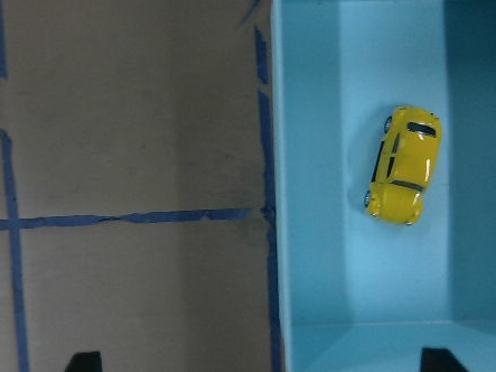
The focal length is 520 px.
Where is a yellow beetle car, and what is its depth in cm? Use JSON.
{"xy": [401, 164], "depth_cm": 44.1}
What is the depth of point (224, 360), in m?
0.489
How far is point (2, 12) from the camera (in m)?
0.467
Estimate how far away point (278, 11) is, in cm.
37.5
